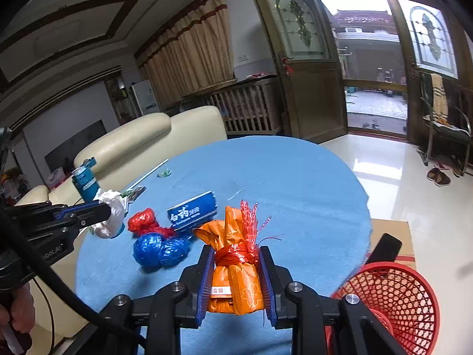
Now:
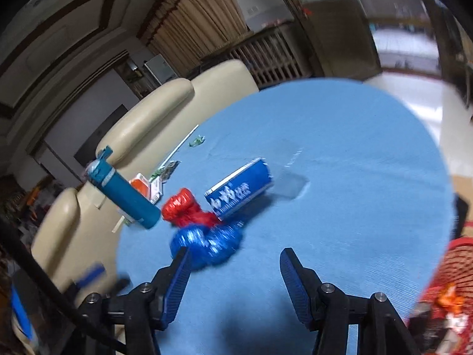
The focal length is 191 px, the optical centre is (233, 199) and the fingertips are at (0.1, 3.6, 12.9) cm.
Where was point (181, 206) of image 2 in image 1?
[145, 221]
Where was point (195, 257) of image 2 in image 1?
[152, 258]
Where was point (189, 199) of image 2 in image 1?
[152, 217]
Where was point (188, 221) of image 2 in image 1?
[149, 232]
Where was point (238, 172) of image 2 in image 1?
[194, 199]
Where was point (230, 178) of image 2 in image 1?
[187, 202]
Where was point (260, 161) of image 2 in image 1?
[210, 193]
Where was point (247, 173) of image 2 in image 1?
[200, 200]
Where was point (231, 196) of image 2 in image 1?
[185, 215]
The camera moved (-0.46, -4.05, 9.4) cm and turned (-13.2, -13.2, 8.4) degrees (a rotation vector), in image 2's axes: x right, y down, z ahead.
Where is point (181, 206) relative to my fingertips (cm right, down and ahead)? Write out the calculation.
Same point in image 1: (145, 221)
Lens distortion: too large to triangulate
Depth by eye ≈ 36.6 cm
Right of the camera ≈ -10.2 cm
Down from the camera ≈ 1.4 cm
Offset = (right, down, depth) − fingertips = (-10.2, 1.4, 36.6) − (0.1, 3.6, 12.9) = (-10.3, -2.2, 23.7) cm
Between the fingers? no
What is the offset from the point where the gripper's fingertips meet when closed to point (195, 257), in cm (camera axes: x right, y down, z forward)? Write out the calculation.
Same point in image 1: (152, 258)
Lens distortion: too large to triangulate
Depth by eye ≈ 25.3 cm
Right of the camera ≈ -5.3 cm
Down from the camera ≈ 7.9 cm
Offset = (right, down, depth) − fingertips = (-5.3, 7.9, 25.3) − (0.1, 3.6, 12.9) = (-5.4, 4.3, 12.4) cm
Between the fingers? no
